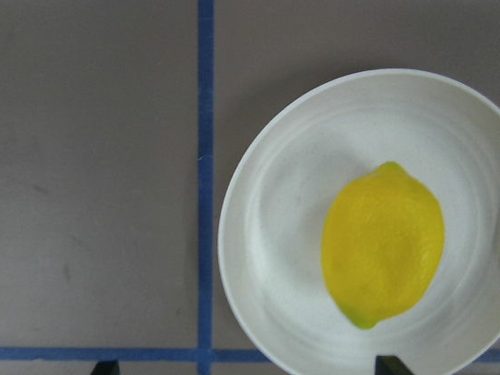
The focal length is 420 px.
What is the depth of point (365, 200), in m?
0.22
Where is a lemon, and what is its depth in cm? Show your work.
Location: (383, 239)
Edge pixels: (349, 184), (415, 304)
Size in pixels = √((415 − 349)² + (304 − 184)²) = 137 px
Real size ≈ 7.2 cm
Distance from the camera = focal length × real size / size in pixels = 420 × 7.2 / 137 = 22.1 cm
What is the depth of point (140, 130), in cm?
26.6
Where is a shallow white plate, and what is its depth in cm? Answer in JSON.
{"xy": [416, 119], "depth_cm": 25.6}
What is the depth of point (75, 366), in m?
0.29
